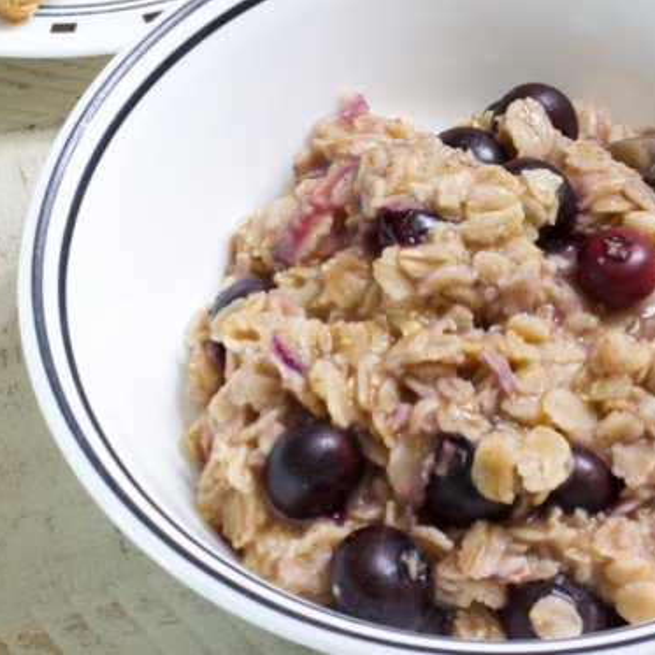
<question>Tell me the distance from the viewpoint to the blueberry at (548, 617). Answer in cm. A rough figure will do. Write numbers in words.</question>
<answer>thirty-four centimetres</answer>
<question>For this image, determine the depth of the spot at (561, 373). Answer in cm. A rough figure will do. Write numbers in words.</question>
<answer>thirty-six centimetres</answer>
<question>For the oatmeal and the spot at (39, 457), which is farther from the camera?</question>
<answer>the spot at (39, 457)</answer>
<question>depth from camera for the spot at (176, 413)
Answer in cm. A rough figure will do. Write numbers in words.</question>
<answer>thirty-eight centimetres</answer>
